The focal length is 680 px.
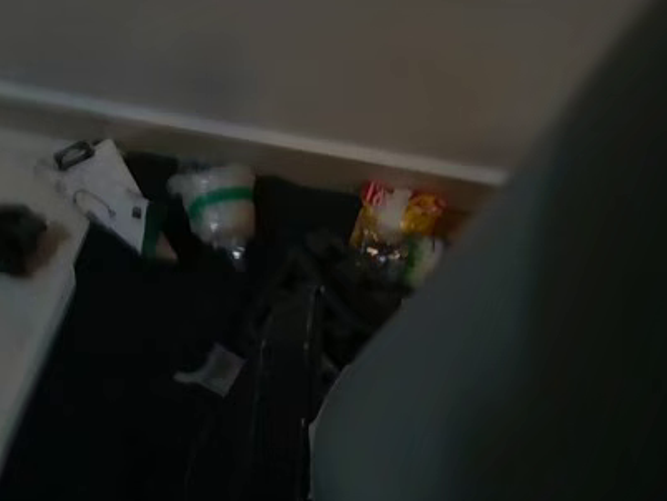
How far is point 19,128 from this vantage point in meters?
0.884

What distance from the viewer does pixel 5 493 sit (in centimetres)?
74.4

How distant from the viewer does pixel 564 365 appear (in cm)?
10.5

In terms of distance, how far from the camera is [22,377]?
79.2cm

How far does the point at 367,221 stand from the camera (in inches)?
30.40

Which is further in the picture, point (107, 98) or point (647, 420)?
point (107, 98)

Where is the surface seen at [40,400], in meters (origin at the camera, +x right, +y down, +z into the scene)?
(-0.332, 0.170, 0.778)

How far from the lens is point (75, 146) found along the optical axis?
850 mm

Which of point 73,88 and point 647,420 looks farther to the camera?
point 73,88

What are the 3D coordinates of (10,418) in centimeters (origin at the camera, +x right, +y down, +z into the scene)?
(-36.5, 19.0, 77.6)

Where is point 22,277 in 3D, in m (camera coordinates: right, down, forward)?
(-0.380, 0.033, 0.837)

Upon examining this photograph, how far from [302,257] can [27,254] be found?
13.52 inches

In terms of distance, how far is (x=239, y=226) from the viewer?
0.771m

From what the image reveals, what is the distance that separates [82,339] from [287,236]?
0.267 meters

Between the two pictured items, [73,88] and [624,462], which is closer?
[624,462]

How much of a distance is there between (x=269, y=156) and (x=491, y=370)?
701mm

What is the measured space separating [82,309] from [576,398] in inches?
30.88

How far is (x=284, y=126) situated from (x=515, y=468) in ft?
2.205

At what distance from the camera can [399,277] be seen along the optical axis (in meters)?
0.746

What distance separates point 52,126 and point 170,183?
0.605ft

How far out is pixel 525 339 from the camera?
0.108 metres
